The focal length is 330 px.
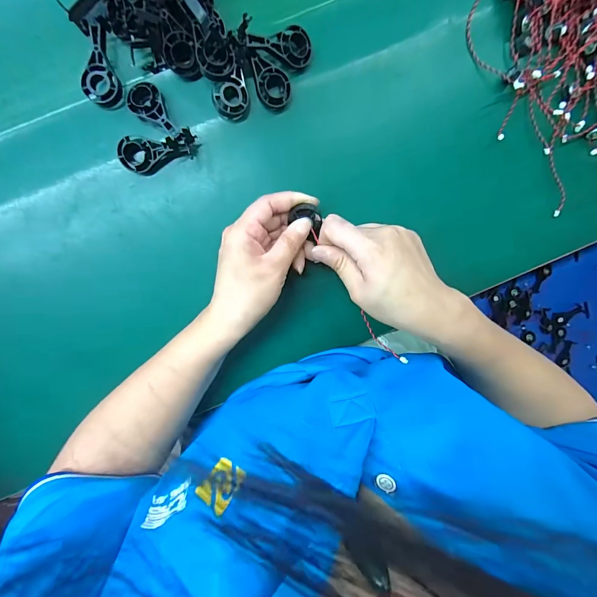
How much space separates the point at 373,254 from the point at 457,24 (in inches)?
9.31

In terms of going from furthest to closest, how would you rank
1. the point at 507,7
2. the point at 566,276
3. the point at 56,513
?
the point at 566,276, the point at 507,7, the point at 56,513

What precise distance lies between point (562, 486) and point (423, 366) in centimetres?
9.8

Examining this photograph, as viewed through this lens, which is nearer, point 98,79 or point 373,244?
point 373,244

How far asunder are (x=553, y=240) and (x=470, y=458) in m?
0.277

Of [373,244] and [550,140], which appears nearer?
[373,244]

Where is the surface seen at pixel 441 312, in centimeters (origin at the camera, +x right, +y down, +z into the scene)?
(10.7, 1.1, 24.6)

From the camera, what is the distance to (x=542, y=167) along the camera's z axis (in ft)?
1.074

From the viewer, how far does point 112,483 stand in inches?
10.02

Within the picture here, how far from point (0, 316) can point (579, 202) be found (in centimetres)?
57.2

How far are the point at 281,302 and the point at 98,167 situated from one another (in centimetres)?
20.0

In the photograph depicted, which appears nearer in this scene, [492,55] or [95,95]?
[95,95]

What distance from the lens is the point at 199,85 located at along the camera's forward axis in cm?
28.7

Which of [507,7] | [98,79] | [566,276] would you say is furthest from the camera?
[566,276]

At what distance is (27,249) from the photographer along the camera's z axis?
0.289 m

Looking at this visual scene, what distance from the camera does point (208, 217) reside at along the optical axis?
30.7 cm

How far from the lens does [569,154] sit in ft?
1.076

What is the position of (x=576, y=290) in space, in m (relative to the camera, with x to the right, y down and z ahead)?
(0.605, -0.017, 0.715)

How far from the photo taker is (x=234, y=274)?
244 millimetres

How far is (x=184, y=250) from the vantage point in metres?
0.318

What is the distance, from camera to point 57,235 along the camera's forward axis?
11.48 inches

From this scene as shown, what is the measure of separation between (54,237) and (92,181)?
0.199 ft

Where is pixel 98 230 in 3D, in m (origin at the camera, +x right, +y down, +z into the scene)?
(-0.180, -0.062, 0.296)
